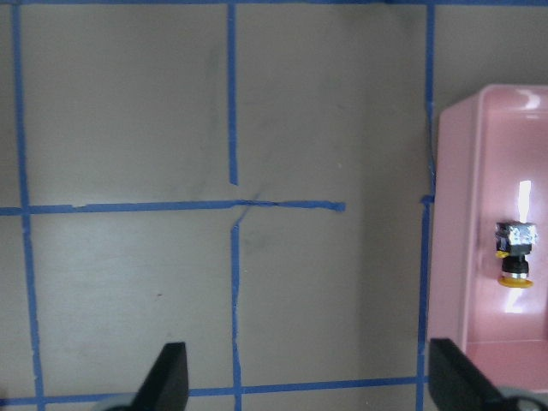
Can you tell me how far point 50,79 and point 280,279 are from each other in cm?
35.4

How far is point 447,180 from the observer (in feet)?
1.496

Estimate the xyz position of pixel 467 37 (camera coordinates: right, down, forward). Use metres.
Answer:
(0.229, -0.203, 0.472)

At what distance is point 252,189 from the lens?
0.476 meters

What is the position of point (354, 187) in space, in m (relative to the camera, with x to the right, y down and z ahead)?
(0.096, -0.024, 0.482)

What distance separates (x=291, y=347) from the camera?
0.496m

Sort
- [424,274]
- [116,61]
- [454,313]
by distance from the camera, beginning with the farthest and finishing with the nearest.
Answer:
[424,274]
[116,61]
[454,313]

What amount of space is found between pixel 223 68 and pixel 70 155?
205mm

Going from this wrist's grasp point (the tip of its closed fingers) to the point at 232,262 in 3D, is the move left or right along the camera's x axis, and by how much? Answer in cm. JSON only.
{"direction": "left", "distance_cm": 6.4}

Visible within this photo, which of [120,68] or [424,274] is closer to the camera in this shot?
[120,68]

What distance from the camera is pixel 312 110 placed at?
471 mm

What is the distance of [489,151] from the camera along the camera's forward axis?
487mm

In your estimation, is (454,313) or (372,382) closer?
(454,313)

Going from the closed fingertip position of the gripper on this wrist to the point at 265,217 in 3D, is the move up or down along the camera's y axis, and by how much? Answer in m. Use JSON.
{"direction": "up", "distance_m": 0.045}

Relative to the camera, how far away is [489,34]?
474mm

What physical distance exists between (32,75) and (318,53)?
1.074ft

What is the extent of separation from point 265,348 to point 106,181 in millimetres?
277

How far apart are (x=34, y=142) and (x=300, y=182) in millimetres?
312

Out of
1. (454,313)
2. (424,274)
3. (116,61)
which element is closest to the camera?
(454,313)

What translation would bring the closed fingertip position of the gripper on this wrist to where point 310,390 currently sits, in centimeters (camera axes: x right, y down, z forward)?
(3.2, 17.4, 34.2)

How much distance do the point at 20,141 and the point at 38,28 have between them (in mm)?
129

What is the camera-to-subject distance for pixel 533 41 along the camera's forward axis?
477 mm

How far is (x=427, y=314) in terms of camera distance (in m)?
0.502

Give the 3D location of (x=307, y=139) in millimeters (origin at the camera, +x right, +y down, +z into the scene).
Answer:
(39, -81, 474)

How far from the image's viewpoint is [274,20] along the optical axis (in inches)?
18.06

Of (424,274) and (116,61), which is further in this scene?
(424,274)

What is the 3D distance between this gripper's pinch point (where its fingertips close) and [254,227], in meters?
0.323
